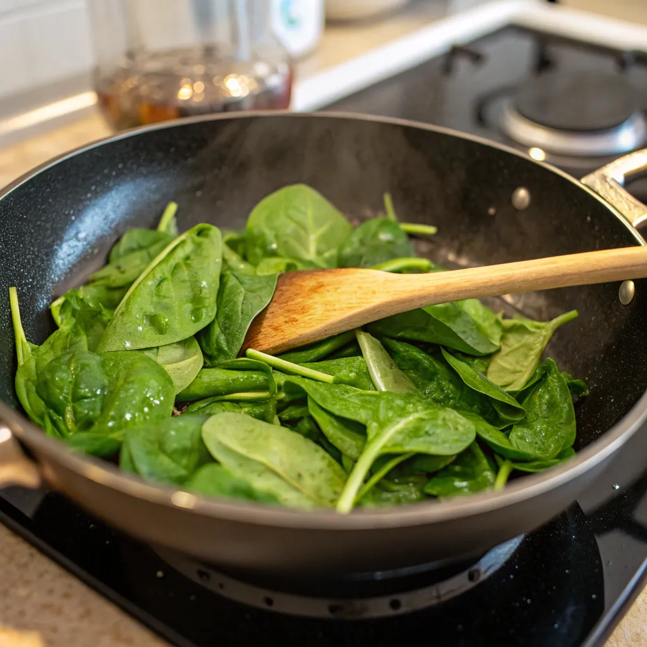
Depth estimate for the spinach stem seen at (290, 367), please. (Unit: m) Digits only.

0.494

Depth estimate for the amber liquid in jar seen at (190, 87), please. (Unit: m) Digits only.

0.685

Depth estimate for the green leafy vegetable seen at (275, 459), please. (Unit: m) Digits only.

0.409

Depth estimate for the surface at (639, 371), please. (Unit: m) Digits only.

0.473

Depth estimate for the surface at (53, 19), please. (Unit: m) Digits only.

0.711

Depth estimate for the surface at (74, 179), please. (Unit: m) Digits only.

0.547

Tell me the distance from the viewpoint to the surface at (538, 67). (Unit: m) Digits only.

0.807

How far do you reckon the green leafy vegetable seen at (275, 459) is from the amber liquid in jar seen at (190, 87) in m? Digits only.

0.350

